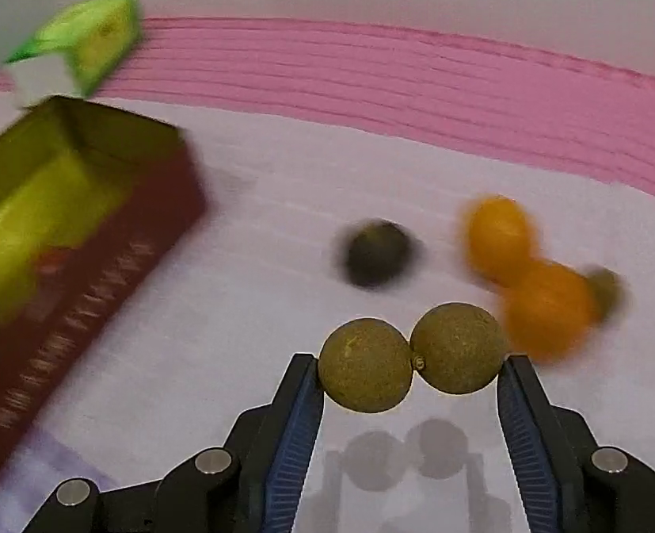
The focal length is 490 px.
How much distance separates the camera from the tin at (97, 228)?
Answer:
About 207 mm.
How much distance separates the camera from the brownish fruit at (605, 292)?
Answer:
About 185 mm.
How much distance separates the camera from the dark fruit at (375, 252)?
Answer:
About 218 mm.
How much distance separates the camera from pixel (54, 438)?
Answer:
About 197 mm.
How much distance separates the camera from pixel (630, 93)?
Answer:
About 305 mm.
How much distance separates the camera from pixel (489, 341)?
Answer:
About 109 mm.
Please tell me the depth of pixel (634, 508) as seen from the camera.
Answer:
About 57 mm.
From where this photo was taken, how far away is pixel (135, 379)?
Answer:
About 214 mm.
